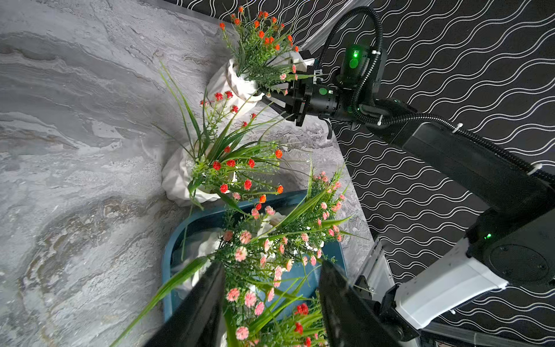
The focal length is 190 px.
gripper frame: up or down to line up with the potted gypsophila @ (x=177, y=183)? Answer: down
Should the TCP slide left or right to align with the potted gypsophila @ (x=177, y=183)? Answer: left
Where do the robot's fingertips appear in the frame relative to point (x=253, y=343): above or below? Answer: above
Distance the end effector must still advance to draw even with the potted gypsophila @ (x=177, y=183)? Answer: 153 mm
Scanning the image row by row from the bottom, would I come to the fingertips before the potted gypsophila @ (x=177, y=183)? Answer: yes
